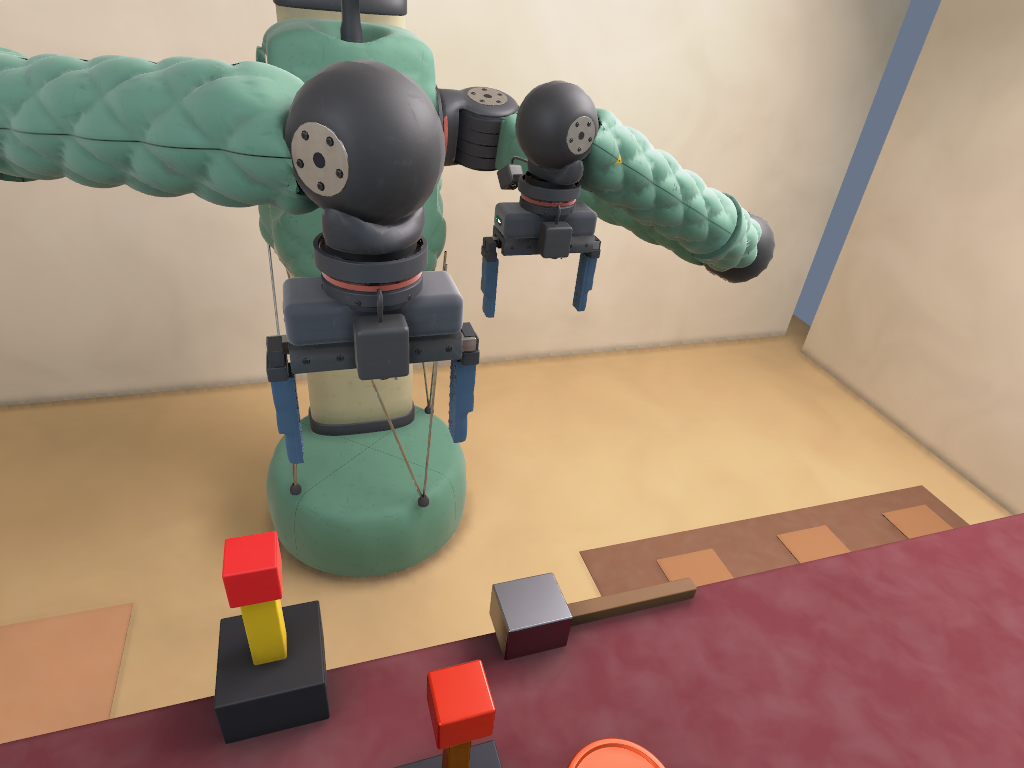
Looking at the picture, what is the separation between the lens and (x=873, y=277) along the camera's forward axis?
2411mm

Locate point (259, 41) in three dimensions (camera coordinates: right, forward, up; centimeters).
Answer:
(-68.2, 168.5, 92.5)

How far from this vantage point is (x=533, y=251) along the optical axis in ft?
2.337

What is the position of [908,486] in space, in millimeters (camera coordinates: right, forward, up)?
(1323, 2080, -342)

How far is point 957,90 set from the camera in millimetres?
2041

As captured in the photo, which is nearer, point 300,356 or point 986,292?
point 300,356

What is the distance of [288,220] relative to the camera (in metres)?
1.140

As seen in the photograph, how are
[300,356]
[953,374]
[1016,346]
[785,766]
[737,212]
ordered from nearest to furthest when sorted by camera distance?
[300,356] → [785,766] → [737,212] → [1016,346] → [953,374]

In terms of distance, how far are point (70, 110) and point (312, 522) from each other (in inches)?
48.17

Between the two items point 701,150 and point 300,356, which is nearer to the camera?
point 300,356

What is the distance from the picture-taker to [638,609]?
70.8cm

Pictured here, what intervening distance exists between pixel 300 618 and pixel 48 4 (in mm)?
1735

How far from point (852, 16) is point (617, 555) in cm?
200.8

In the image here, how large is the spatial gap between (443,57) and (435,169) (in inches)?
67.84

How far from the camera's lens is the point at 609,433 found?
2178 mm

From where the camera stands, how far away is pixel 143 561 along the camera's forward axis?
61.63 inches

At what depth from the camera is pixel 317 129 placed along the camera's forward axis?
31.6 centimetres

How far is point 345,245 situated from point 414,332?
7.5cm

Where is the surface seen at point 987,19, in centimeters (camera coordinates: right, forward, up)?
(147.5, 193.4, 113.0)

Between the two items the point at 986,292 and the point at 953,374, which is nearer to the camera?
the point at 986,292

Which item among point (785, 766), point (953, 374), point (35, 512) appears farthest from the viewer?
point (953, 374)

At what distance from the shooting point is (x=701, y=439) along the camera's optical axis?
86.48 inches

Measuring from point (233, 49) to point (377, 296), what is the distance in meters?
1.694
